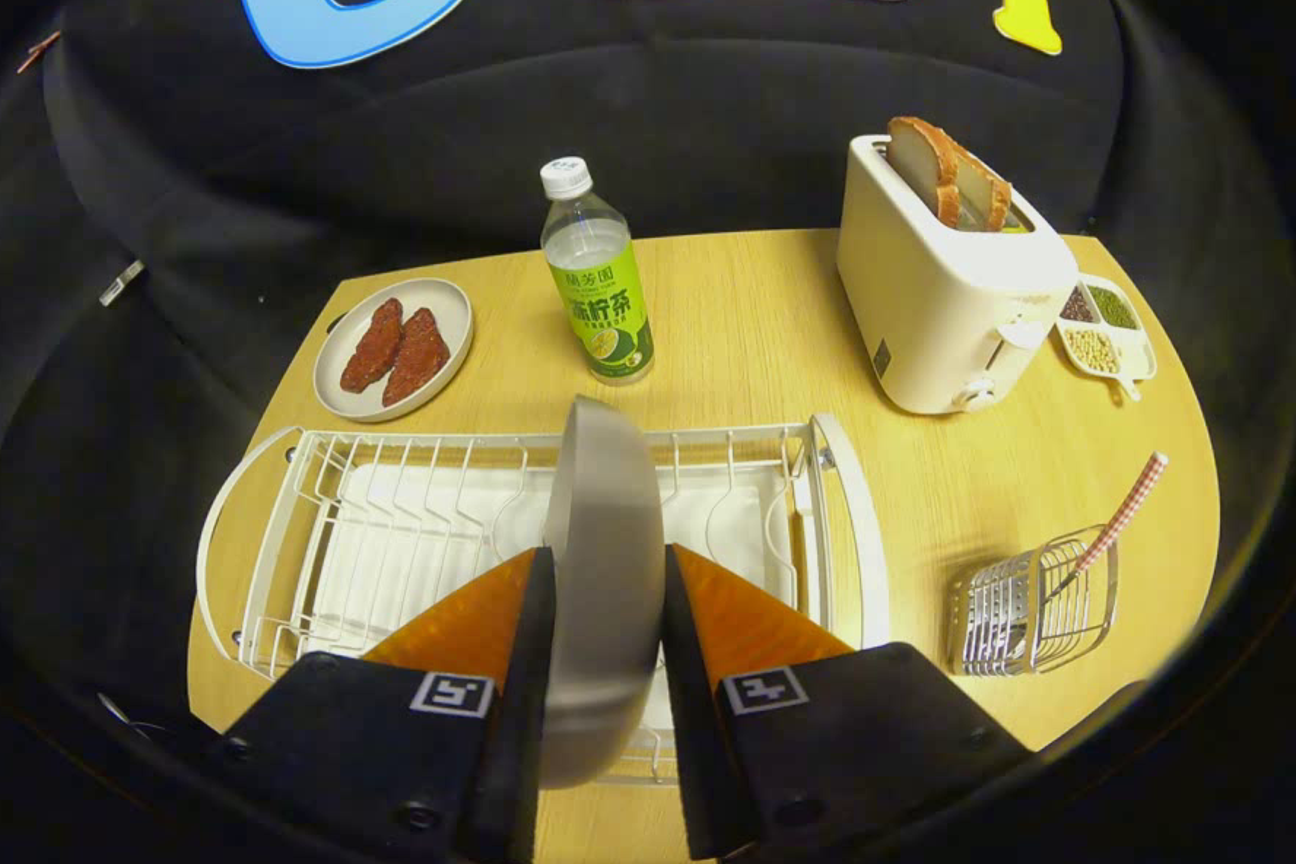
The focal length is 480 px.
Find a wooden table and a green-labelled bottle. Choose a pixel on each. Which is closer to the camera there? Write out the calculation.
Wooden table: at (772, 315), depth ≈ 42.6 cm
Green-labelled bottle: at (599, 280), depth ≈ 31.2 cm
Depths: 31.2 < 42.6
Closer to the camera: green-labelled bottle
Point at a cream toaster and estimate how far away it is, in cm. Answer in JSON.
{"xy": [947, 285], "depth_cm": 22.7}
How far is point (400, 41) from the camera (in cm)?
36.4
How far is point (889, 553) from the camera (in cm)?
26.2
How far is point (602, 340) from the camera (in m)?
0.36
